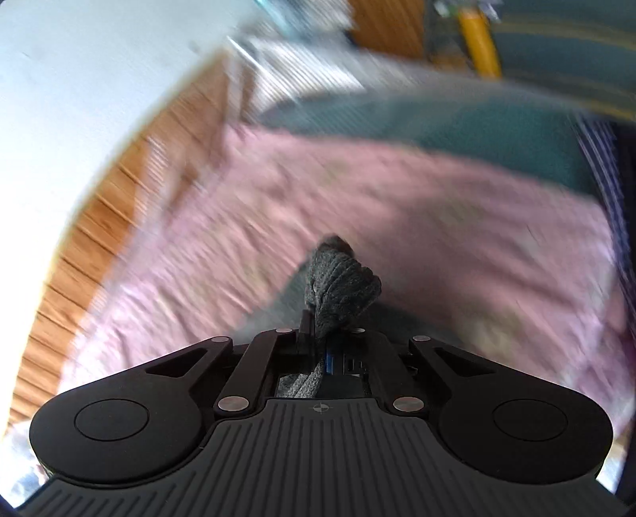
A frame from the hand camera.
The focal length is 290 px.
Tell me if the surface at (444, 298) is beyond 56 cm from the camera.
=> nope
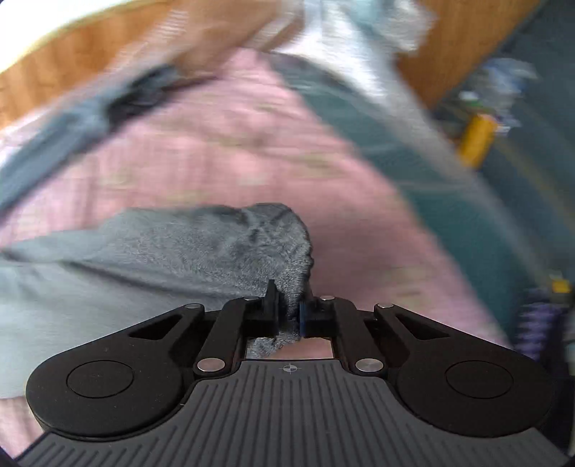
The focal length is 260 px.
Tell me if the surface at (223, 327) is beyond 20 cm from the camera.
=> nope
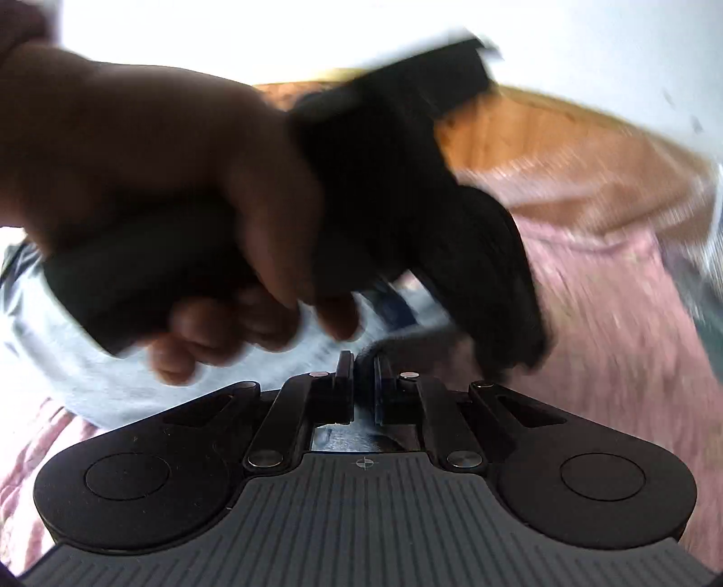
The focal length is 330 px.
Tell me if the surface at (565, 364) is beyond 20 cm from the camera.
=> yep
